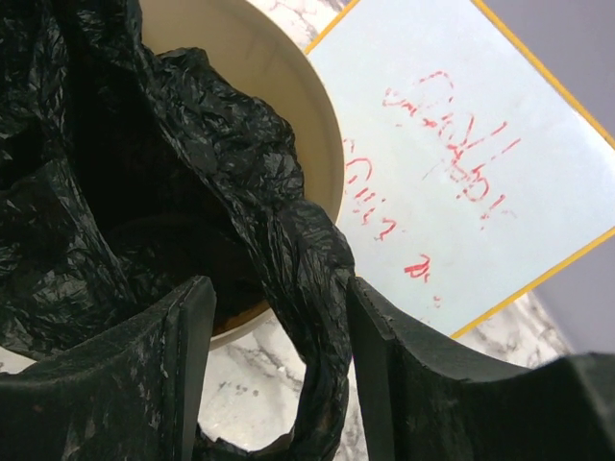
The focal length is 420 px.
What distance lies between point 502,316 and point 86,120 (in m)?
0.572

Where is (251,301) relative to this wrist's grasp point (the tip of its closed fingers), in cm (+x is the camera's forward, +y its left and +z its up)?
(8.7, 2.1, -2.0)

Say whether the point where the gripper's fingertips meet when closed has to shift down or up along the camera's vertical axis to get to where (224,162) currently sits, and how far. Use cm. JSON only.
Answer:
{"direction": "up", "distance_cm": 5.4}

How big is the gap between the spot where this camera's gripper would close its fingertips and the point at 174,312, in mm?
51

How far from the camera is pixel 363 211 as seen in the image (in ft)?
1.533

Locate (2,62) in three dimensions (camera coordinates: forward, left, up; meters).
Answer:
(0.202, 0.153, 0.084)

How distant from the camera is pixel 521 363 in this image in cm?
57.7

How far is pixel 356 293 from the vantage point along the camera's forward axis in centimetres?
12.5

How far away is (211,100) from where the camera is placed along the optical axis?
231 millimetres

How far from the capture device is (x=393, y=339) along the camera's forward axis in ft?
0.287

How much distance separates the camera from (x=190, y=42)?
0.953ft

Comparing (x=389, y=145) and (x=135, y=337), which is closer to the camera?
(x=135, y=337)

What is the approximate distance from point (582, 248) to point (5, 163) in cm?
47.5

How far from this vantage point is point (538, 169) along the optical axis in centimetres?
41.3

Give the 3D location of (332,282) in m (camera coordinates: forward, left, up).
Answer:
(0.158, -0.009, -0.020)

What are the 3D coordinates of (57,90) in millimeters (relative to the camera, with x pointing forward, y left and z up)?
(184, 114, 63)

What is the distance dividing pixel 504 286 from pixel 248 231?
36.0cm

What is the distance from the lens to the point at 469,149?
16.92 inches

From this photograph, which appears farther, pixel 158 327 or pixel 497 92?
pixel 497 92

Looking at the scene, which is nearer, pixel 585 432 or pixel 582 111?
pixel 585 432

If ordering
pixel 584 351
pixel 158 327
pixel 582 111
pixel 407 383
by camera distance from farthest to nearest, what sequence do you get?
pixel 584 351 > pixel 582 111 > pixel 158 327 > pixel 407 383

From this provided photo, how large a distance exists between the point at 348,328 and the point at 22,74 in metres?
0.205

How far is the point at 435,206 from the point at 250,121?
0.873ft

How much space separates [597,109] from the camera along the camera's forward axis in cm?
49.6

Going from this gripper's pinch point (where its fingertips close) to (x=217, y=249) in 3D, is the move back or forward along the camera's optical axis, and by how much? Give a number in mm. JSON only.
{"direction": "forward", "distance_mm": 59}

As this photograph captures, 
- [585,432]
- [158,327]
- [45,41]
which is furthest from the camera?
[45,41]

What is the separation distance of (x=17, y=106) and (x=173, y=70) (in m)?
0.082
